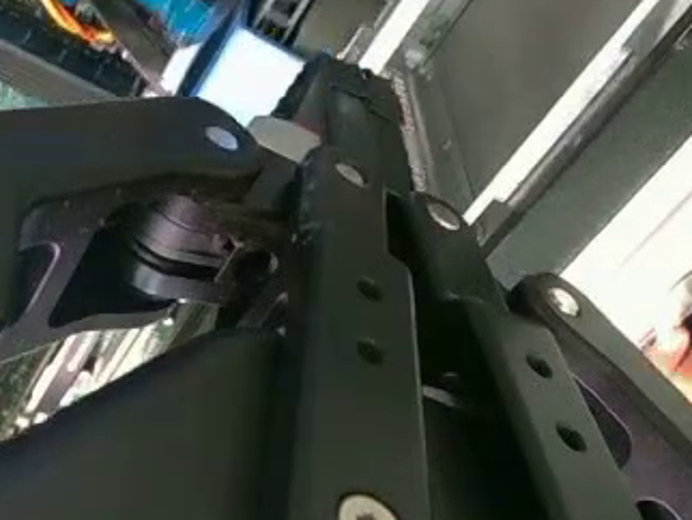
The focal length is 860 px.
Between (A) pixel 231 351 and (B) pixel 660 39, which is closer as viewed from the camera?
(A) pixel 231 351

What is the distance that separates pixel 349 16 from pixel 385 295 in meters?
0.116

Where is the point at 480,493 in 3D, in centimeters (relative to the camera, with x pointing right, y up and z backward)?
(1.3, -2.2, -8.7)

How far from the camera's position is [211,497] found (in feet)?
0.229

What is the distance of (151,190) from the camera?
0.324 feet

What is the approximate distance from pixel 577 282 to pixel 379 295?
0.368 m

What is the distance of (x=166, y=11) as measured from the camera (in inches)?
5.88

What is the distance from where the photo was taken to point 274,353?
0.286ft

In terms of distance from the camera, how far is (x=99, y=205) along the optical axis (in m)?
0.093

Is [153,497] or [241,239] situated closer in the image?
[153,497]

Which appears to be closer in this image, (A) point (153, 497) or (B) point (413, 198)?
(A) point (153, 497)

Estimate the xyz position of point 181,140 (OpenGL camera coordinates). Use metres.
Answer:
(-0.021, 0.015, -0.105)

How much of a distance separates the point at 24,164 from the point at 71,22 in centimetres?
23.1

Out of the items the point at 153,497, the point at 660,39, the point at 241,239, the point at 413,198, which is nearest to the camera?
the point at 153,497

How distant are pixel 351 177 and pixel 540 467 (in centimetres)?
4.8

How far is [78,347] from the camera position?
1.134ft

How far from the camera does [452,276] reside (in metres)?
0.115

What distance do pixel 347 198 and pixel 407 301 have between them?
2.0 centimetres

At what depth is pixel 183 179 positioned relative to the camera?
102mm

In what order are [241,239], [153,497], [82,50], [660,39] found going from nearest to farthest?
[153,497]
[241,239]
[660,39]
[82,50]

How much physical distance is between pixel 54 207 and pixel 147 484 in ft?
0.107

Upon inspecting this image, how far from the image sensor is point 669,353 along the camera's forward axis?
43.3 centimetres

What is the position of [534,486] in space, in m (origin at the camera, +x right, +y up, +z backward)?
(0.017, -0.020, -0.081)
